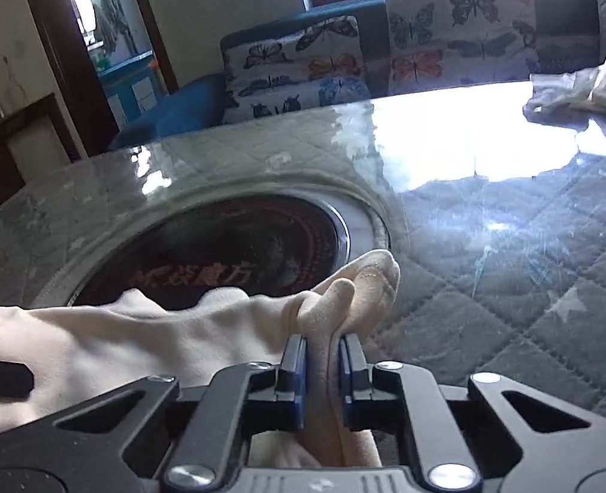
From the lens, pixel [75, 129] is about 2553 mm away.
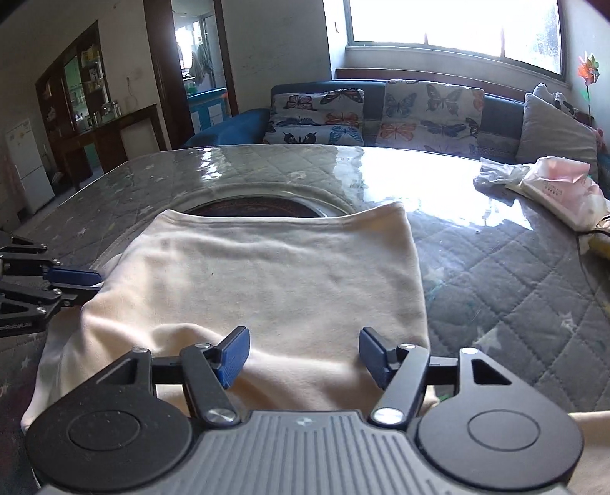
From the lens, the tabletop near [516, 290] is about 188 mm away.
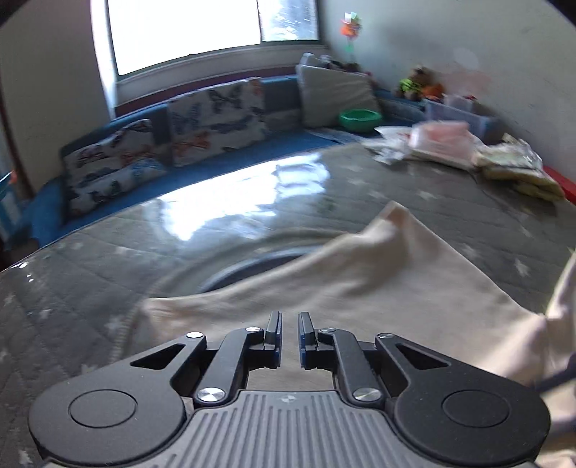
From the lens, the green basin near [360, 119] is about 1567 mm away.
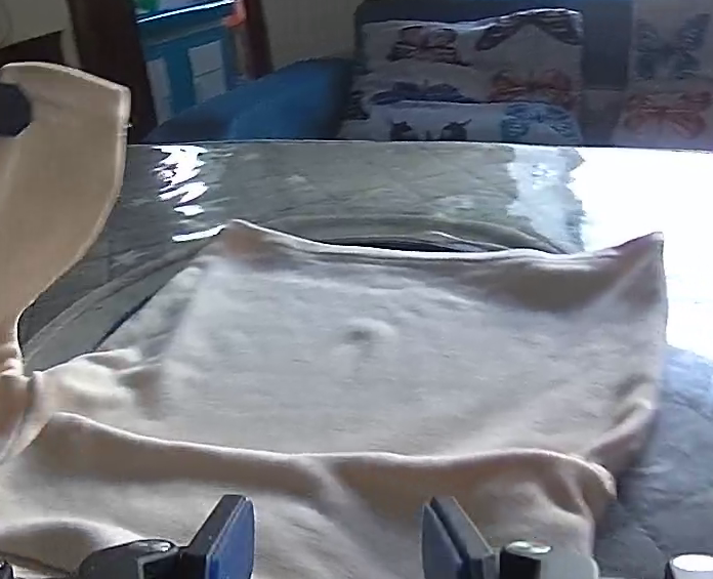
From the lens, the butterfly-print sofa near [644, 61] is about 1719 mm away.
